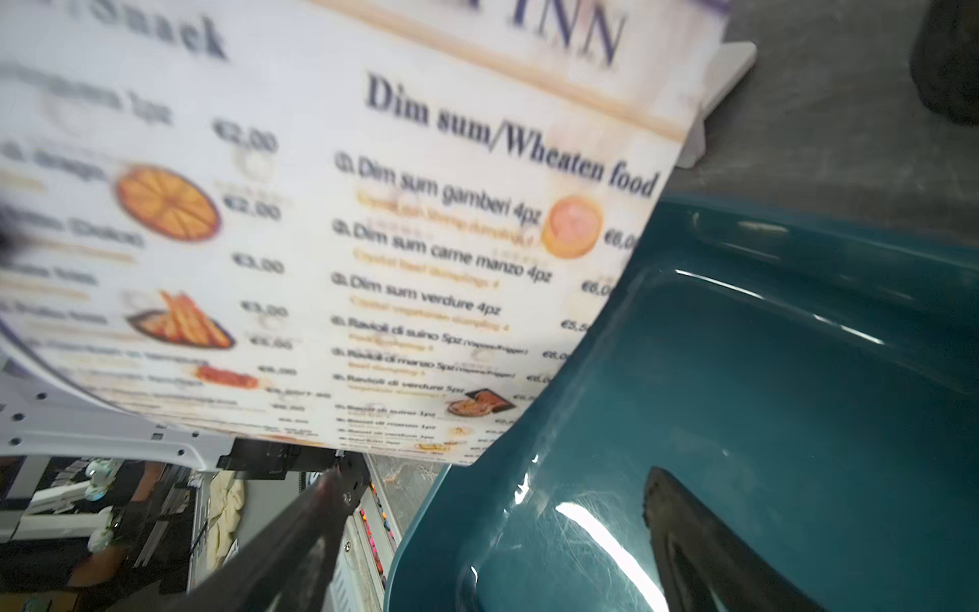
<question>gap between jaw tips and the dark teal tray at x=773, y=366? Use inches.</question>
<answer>The gap is 7.8 inches.</answer>
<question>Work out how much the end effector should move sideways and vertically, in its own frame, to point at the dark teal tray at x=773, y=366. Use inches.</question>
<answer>Move 6.5 inches to the right and 1.4 inches down.</answer>
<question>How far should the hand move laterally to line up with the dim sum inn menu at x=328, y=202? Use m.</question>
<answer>Just about 0.032 metres to the left.</answer>
